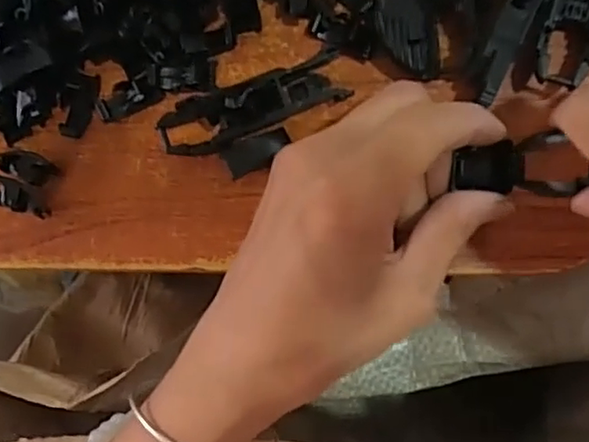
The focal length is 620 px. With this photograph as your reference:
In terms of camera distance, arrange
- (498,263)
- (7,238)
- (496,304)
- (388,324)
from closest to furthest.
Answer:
(388,324) < (498,263) < (7,238) < (496,304)

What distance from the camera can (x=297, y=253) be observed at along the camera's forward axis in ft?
0.580

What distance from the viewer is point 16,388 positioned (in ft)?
0.863

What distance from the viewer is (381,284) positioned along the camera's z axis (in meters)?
0.184

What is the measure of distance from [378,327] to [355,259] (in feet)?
0.088

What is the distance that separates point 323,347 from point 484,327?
17.1 centimetres

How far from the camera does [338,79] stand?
237 millimetres

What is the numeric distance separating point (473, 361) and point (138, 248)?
18.9cm

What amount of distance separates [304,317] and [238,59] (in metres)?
0.114

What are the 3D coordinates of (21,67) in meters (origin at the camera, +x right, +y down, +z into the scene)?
(-0.105, -0.059, 0.236)

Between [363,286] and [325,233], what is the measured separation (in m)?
0.021

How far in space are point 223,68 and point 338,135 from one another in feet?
0.266

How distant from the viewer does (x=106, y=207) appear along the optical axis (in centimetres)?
25.2

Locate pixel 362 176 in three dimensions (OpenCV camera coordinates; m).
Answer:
(0.019, -0.012, 0.173)

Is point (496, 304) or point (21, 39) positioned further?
point (496, 304)

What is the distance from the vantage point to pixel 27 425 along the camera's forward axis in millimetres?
305

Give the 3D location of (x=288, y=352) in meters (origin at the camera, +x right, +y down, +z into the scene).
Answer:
(-0.002, 0.039, 0.185)

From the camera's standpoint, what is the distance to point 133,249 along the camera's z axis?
9.83 inches

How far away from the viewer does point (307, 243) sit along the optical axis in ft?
0.572

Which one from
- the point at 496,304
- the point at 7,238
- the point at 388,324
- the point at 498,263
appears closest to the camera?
the point at 388,324

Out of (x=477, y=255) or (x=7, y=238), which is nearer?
(x=477, y=255)

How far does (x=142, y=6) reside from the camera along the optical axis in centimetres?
22.9

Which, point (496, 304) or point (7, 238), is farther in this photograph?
point (496, 304)
